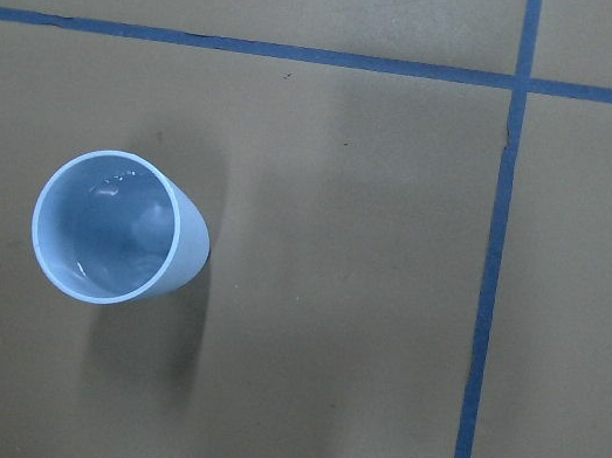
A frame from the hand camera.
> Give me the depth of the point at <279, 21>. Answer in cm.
About 39cm.
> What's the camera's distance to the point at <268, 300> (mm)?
About 366mm.
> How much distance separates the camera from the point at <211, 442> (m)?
About 0.36m.
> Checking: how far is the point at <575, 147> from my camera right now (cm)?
About 36cm.
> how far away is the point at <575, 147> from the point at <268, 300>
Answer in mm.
About 228mm.
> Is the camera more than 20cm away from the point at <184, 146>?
Yes.
